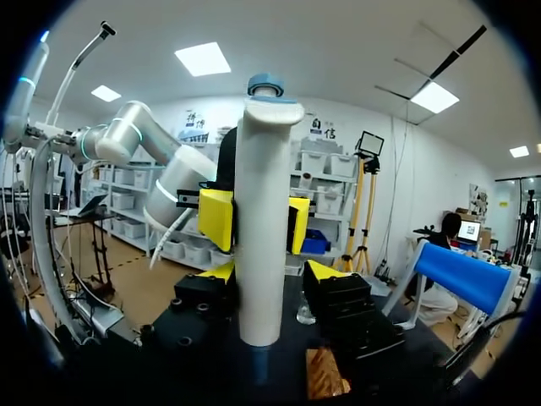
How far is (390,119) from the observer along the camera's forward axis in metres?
2.243

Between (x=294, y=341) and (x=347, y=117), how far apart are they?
8.938 feet

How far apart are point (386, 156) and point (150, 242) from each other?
3742 mm

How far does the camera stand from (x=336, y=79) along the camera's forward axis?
178.7 centimetres

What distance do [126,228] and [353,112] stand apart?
4059mm

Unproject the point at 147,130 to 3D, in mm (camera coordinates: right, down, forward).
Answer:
(-379, -201, 407)

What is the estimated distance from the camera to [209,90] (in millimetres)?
2357

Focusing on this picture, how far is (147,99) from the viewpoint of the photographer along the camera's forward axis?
7.916 ft

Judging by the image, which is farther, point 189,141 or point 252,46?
point 189,141

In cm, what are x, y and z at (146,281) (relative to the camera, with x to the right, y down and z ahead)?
(-140.7, 91.9, 143.5)

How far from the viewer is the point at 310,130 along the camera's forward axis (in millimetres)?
2363

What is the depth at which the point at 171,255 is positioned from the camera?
198.0cm

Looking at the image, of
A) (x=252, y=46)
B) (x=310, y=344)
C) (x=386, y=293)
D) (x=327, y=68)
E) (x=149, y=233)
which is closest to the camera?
(x=310, y=344)

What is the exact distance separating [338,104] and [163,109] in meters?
3.094

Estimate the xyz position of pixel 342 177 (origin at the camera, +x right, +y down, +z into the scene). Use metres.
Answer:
(0.727, -0.220, 1.791)

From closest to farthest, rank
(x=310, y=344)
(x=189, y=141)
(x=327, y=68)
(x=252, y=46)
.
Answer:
(x=310, y=344)
(x=252, y=46)
(x=327, y=68)
(x=189, y=141)

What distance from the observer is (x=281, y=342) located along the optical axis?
310mm

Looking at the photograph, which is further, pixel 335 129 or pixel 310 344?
pixel 335 129

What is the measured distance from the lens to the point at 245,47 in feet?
4.633

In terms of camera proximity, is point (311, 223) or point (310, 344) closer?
point (310, 344)

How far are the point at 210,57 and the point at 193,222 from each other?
6.551ft

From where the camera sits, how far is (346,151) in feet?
7.610

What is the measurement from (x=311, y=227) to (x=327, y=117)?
1584mm
